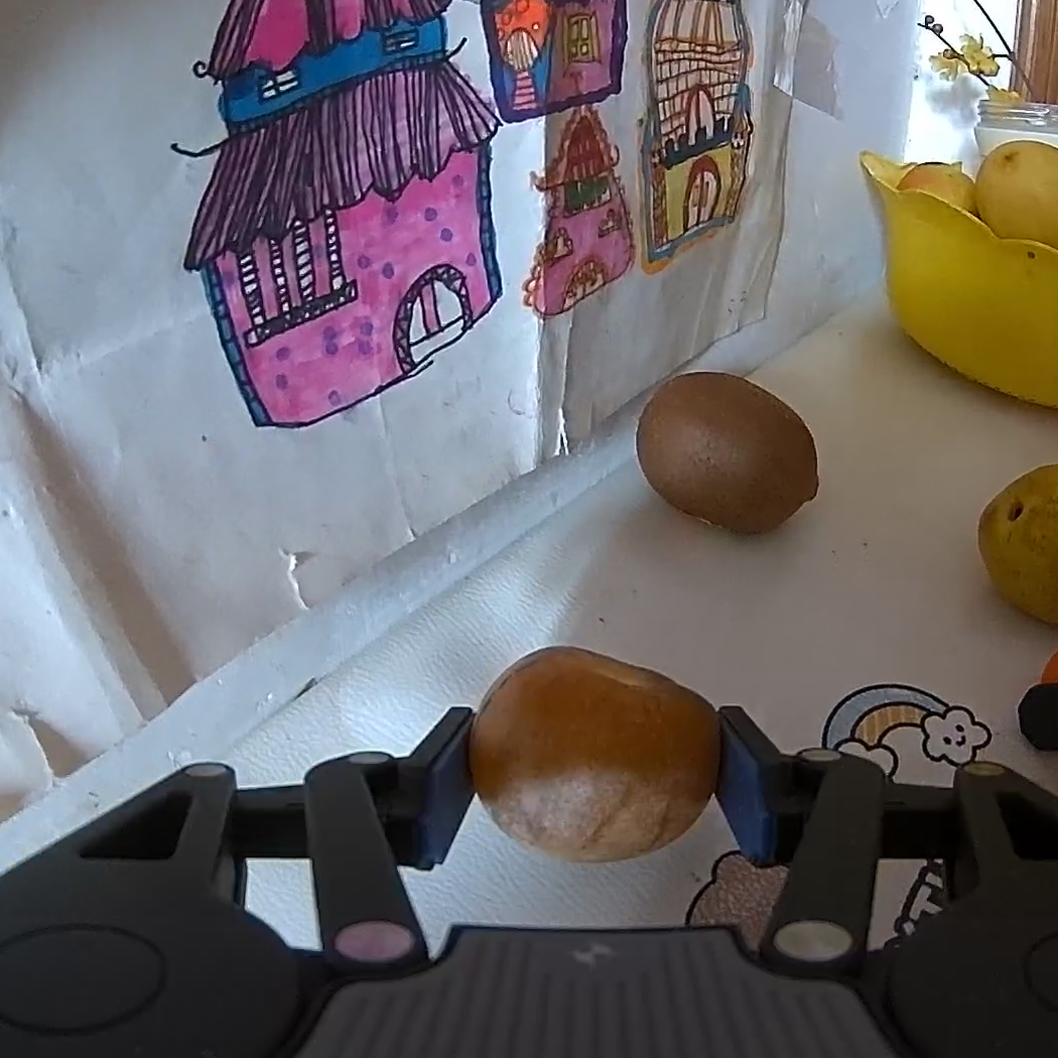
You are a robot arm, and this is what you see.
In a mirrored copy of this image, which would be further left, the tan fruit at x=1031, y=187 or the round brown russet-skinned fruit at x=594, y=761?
The tan fruit

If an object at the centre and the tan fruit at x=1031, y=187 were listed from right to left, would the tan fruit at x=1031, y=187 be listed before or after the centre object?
Before

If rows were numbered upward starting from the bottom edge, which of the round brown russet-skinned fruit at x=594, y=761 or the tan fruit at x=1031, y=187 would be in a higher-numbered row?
The tan fruit

